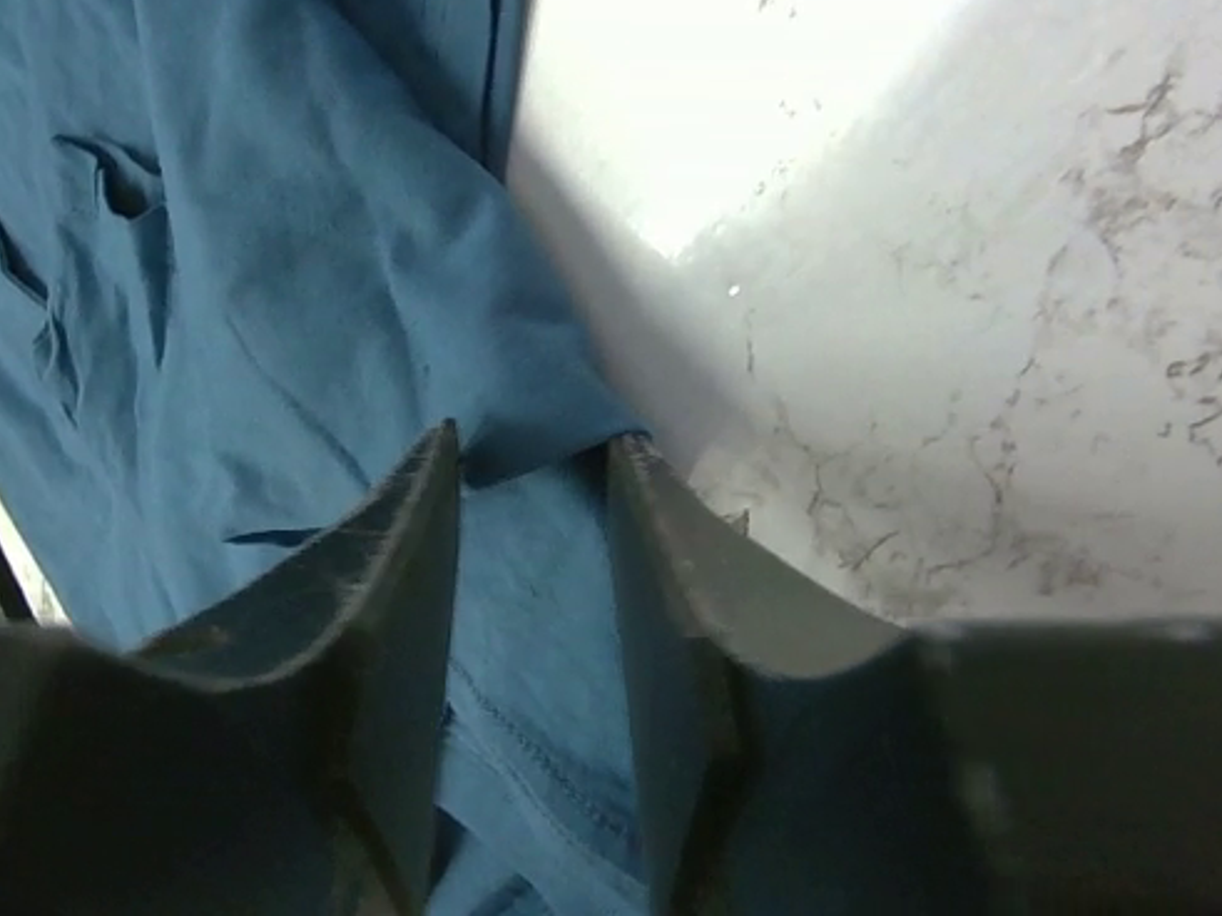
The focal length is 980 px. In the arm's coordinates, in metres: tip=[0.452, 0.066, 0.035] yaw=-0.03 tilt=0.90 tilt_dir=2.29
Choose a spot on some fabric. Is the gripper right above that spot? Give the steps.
Fabric: at (138, 8)
Spot straight below the gripper: (551, 448)
Gap right in the image ≈ -0.087 m
Gap up in the image ≈ 0.068 m
Image right, in the arm's axes = (cos(yaw), sin(yaw)) = (cos(-0.03), sin(-0.03)) = (1.000, -0.030)
Image up, in the arm's axes = (-sin(yaw), cos(yaw)) = (0.030, 1.000)
Move = gap right × image right + gap up × image up = -0.087 × (1.000, -0.030) + 0.068 × (0.030, 1.000) = (-0.085, 0.071) m
Target = tip + move = (0.452, 0.066) + (-0.085, 0.071) = (0.367, 0.137) m
Length of the move = √((-0.085)² + 0.071²) = 0.111 m
Lined up (within 0.02 m)? 0.111 ≥ 0.02, so no
